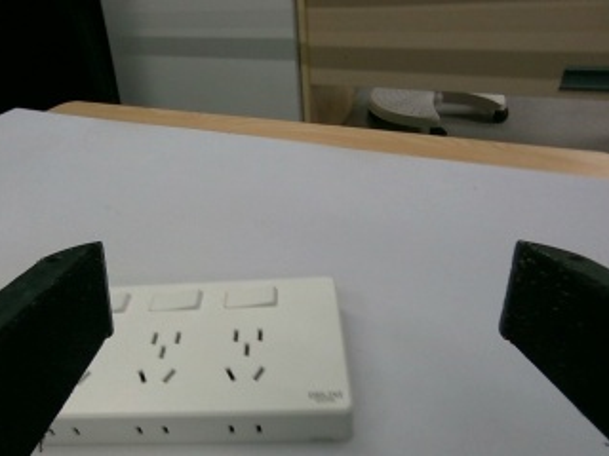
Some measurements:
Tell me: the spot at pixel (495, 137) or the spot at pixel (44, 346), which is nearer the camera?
The spot at pixel (44, 346).
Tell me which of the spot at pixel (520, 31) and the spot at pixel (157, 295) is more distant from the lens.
The spot at pixel (520, 31).
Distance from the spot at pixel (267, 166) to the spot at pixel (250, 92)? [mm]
1245 mm.
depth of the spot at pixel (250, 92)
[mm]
1558 mm.
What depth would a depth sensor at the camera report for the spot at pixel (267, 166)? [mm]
413 mm.
